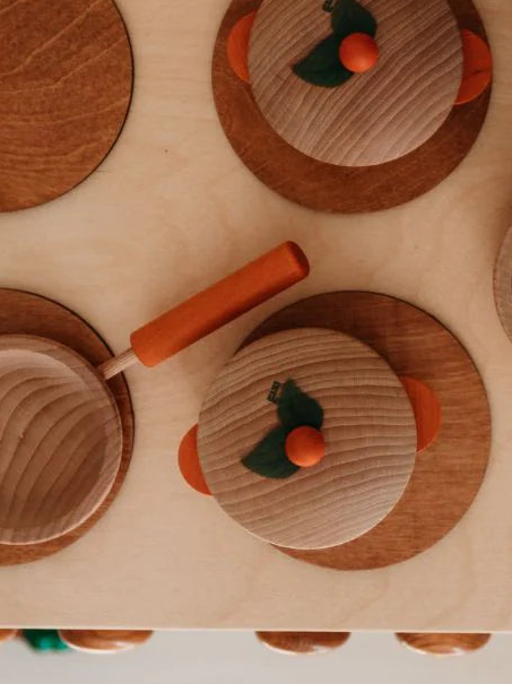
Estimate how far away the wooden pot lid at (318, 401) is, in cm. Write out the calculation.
Endpoints: (306, 328), (306, 551)
Real size ≈ 13.0 cm
Size in the image = 551 - 328 = 223 px
Focal length ≈ 1000 px
Distance = focal length · real size / size in the image = 1000 · 13.0 / 223 = 58.3 cm
